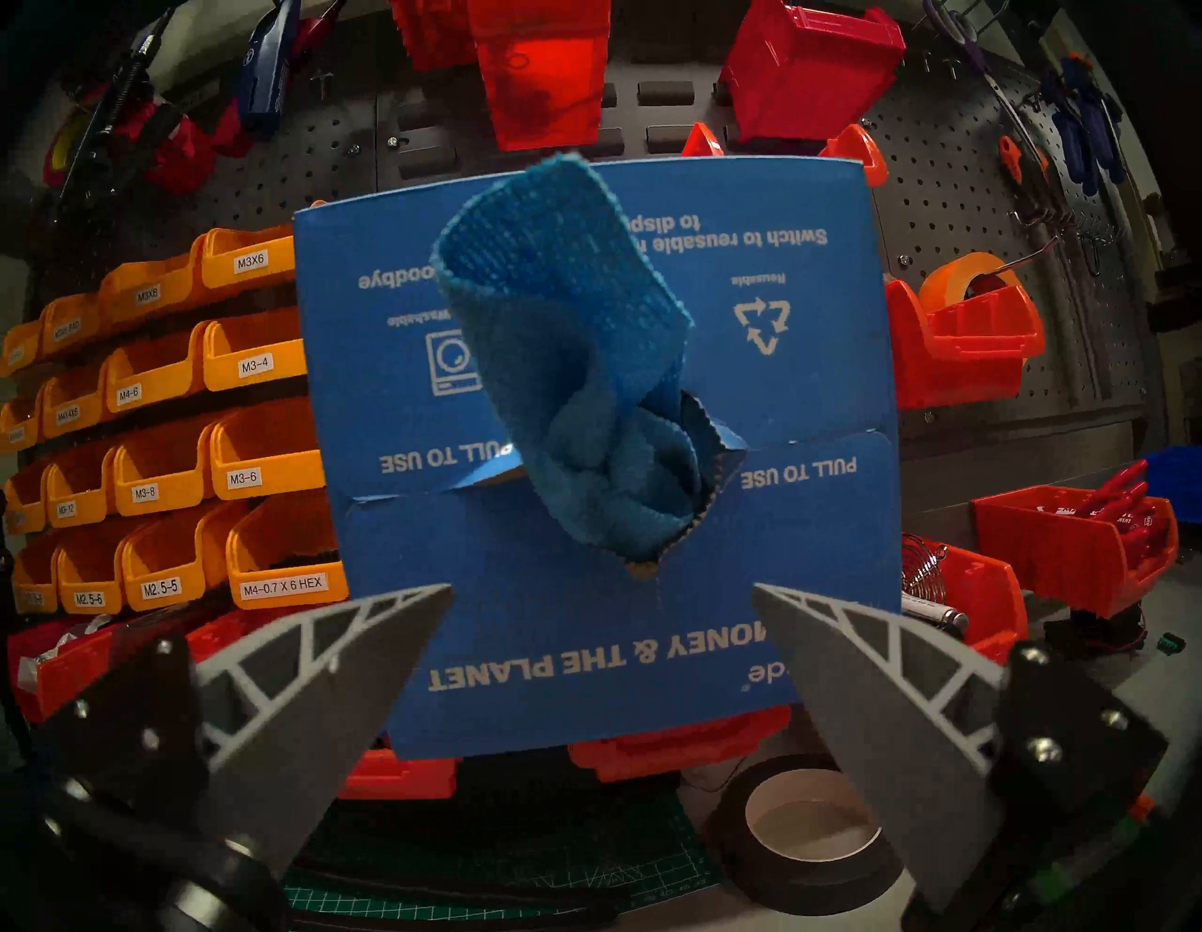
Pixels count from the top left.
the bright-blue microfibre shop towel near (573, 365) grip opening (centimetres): 4.5
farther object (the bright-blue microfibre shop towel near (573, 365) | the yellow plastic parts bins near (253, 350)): yellow plastic parts bins
